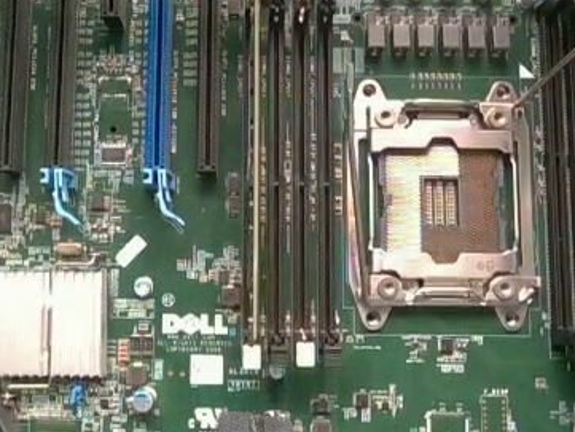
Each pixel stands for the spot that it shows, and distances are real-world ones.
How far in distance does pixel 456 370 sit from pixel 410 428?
30mm

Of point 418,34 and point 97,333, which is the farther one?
point 418,34

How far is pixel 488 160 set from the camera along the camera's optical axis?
10.48 inches

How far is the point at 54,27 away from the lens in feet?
0.844

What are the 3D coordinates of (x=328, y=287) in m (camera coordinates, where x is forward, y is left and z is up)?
(0.255, -0.016, -0.029)

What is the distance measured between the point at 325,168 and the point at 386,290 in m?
0.055

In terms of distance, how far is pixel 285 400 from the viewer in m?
0.251

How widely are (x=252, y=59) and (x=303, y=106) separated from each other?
0.095 ft

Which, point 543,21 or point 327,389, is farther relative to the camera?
point 543,21

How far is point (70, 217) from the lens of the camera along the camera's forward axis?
235 mm

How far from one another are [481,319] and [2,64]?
0.222 m

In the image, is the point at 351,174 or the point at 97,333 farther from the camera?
the point at 351,174

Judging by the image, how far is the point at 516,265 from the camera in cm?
26.1

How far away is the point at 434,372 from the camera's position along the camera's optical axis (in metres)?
0.257

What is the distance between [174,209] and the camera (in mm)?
256

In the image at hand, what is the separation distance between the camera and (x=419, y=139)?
262 mm

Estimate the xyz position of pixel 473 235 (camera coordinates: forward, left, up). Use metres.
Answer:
(0.262, -0.075, -0.008)

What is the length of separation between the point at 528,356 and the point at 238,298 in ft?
0.391

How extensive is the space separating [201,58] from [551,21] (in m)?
0.148

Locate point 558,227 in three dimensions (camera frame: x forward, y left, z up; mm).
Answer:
(265, -109, -5)

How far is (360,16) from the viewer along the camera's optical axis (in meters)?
0.273
